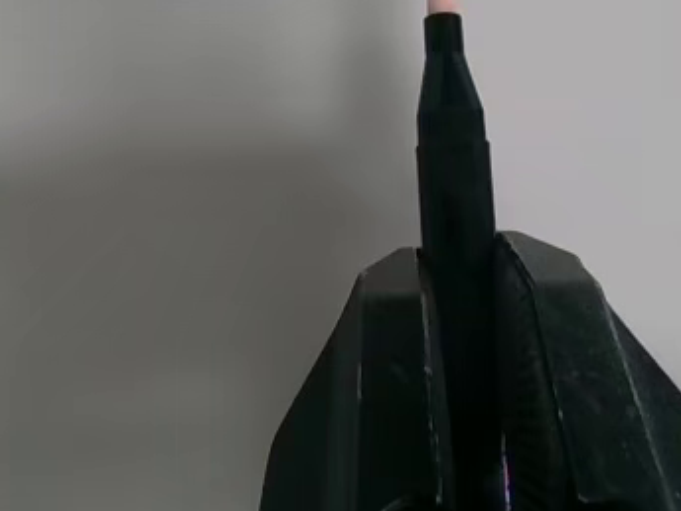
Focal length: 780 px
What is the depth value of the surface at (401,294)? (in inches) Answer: ~3.0in
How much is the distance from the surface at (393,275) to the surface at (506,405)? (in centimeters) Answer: ~1.8cm
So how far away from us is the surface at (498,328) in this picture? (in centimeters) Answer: ~8.3cm
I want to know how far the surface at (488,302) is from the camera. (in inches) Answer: ~3.4in
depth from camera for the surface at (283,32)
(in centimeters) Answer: ~12.7cm
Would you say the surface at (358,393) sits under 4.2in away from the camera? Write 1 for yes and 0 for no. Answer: 1
